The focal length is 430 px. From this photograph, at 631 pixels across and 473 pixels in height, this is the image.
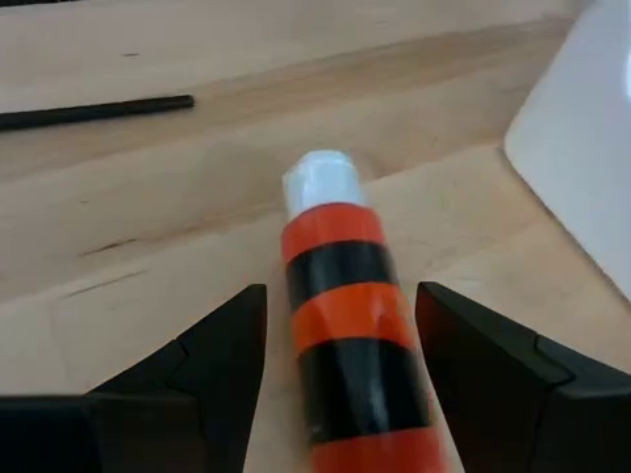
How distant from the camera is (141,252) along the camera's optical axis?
5.58 inches

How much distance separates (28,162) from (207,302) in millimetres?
83

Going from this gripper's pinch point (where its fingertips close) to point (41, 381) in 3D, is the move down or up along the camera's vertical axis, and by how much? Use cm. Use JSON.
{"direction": "down", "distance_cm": 2.2}

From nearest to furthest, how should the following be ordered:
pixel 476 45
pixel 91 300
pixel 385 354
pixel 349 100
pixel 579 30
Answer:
pixel 385 354
pixel 91 300
pixel 579 30
pixel 349 100
pixel 476 45

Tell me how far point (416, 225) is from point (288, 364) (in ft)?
0.26

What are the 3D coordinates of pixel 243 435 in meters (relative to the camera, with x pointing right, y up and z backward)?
(-0.014, -0.039, -0.083)

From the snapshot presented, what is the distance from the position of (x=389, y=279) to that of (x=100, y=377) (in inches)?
3.39

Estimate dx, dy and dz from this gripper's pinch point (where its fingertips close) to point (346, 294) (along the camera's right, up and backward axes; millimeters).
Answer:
(-1, 2, -3)

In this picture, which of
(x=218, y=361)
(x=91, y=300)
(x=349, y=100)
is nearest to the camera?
(x=218, y=361)

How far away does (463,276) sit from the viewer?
167mm

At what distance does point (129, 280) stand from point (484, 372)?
0.11 meters

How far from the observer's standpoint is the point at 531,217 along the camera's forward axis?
19.2 cm

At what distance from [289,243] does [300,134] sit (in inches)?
2.90

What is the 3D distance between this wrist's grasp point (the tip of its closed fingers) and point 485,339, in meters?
0.04

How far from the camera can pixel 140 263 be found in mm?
140

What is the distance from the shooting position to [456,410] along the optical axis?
0.09 metres

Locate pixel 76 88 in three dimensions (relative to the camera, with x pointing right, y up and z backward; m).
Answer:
(-0.097, 0.060, -0.171)

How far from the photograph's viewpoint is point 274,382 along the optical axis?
0.427 feet

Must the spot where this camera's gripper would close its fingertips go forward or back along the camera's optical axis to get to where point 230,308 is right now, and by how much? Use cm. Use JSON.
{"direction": "back", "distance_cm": 1.9}

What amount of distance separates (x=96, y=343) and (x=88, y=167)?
66mm

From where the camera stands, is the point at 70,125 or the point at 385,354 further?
the point at 70,125

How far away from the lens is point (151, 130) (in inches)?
6.65

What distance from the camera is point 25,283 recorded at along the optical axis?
0.13 metres

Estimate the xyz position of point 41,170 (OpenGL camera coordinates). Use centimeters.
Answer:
(-9.7, 2.3, -14.9)

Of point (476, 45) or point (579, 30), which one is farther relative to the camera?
point (476, 45)

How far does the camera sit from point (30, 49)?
177mm

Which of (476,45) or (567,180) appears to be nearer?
(567,180)
